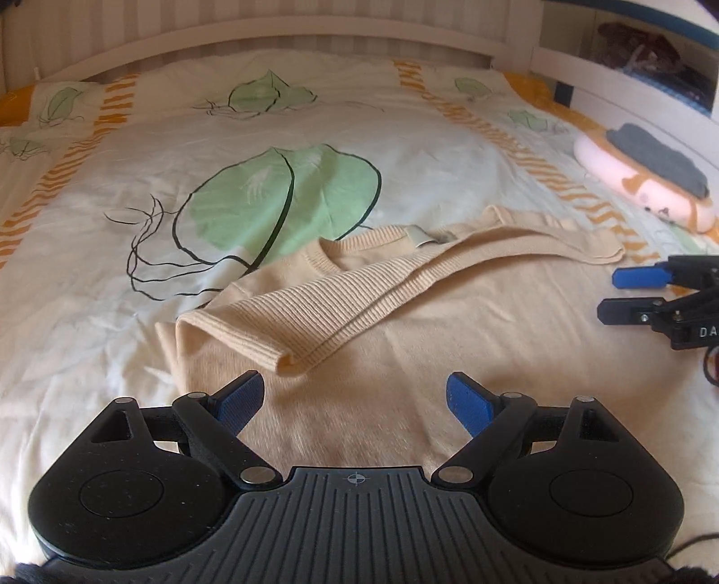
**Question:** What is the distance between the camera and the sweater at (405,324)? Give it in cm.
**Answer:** 19.7 centimetres.

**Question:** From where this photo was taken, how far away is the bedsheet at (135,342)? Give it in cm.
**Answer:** 18.6 centimetres.

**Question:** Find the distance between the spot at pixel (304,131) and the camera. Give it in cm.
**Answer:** 48.7 centimetres.

